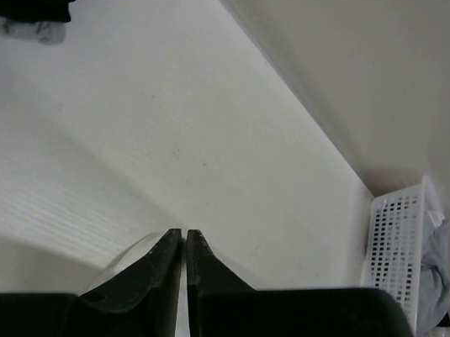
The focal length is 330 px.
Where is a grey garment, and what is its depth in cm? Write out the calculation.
Location: (436, 283)
Opposite edges: (433, 327), (440, 225)
Size in pixels = sqrt((440 - 433)^2 + (327 - 225)^2) = 102 px
Real size: about 22.7 cm
Distance = focal length * real size / size in pixels = 330 * 22.7 / 102 = 73.4 cm
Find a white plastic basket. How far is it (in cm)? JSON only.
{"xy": [396, 225], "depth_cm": 63.6}
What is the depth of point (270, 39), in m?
0.455
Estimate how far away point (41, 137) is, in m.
0.248
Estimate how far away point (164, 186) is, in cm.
32.6
